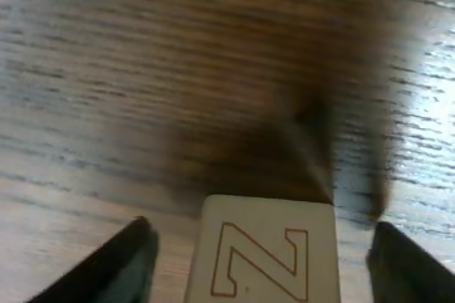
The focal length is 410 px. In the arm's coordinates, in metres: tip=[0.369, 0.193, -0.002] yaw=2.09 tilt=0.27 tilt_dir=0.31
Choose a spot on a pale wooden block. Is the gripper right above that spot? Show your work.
Pale wooden block: at (264, 268)
Spot straight below the gripper: (261, 219)
Offset right in the picture ≈ 0.002 m
Offset up in the picture ≈ 0.012 m (as if seen from straight overhead; perspective puts the point's pixel below the landing spot)
Picture right, in the arm's axes = (cos(yaw), sin(yaw)) = (cos(2.09), sin(2.09)) = (-0.496, 0.868)
Picture up, in the arm's axes = (-sin(yaw), cos(yaw)) = (-0.868, -0.496)
Move = offset right · picture right + offset up · picture up = 0.002 · (-0.496, 0.868) + 0.012 · (-0.868, -0.496) = (-0.011, -0.004) m
New position = tip + move = (0.369, 0.193) + (-0.011, -0.004) = (0.358, 0.189) m
Distance to move = √((-0.011)² + (-0.004)²) = 0.012 m
Lined up (within 0.02 m)? 0.012 < 0.02, so yes
